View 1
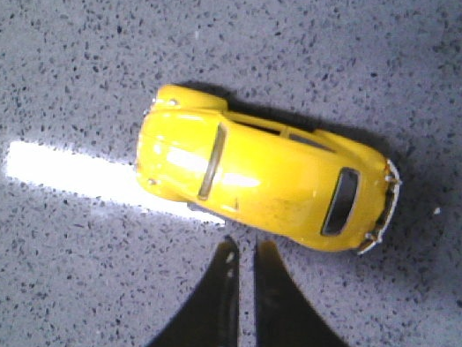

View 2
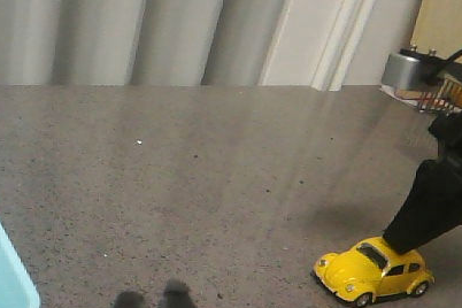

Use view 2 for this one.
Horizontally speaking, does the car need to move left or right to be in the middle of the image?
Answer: left
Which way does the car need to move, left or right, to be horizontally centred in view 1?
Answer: left
